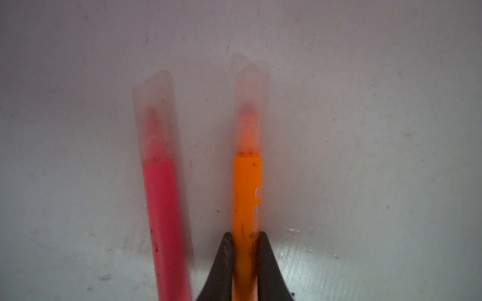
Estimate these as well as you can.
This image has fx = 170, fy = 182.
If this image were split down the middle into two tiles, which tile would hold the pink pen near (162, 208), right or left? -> left
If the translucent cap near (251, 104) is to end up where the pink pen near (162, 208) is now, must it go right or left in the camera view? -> left
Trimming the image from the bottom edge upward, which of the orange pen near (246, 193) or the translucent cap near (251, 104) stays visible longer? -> the translucent cap
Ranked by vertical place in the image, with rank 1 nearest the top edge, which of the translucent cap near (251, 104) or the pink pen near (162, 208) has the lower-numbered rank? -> the translucent cap
